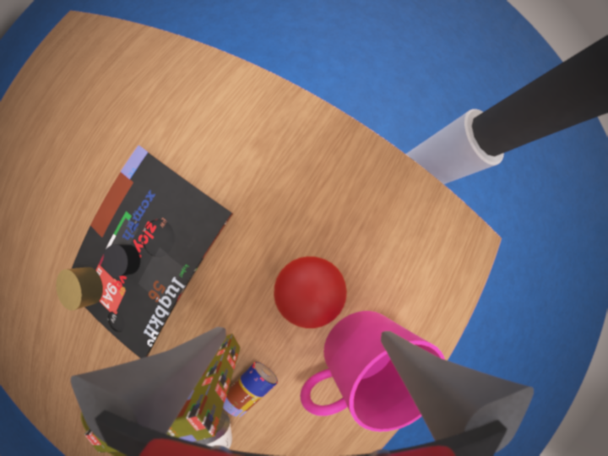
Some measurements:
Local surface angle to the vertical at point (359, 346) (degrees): 0
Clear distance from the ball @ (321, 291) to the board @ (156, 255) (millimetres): 74
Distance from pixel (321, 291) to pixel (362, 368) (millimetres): 68
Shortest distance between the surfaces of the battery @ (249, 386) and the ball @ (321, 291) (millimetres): 65
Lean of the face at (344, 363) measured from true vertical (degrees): 0
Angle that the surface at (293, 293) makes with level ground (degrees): 34
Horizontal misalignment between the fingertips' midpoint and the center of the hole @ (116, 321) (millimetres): 207
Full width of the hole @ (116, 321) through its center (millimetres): 26
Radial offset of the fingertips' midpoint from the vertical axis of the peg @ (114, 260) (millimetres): 181
